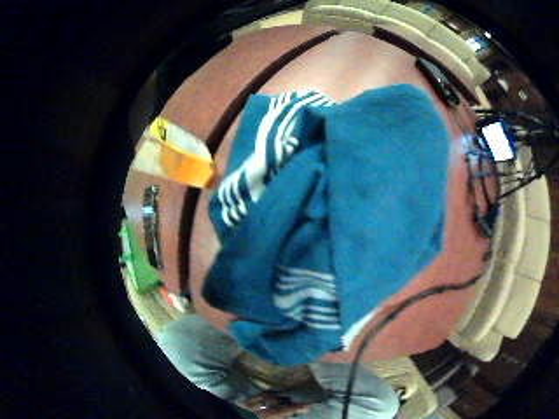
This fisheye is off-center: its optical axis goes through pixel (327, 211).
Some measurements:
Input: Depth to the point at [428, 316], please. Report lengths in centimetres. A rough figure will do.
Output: 19 centimetres
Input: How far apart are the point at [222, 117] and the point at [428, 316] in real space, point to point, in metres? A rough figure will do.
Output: 0.51 metres
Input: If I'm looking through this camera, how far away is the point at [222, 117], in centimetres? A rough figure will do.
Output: 14 centimetres
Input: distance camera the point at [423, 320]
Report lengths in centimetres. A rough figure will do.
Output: 19 centimetres
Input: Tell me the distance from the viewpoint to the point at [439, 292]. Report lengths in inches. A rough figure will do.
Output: 7 inches
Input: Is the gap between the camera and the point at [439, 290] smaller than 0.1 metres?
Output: no
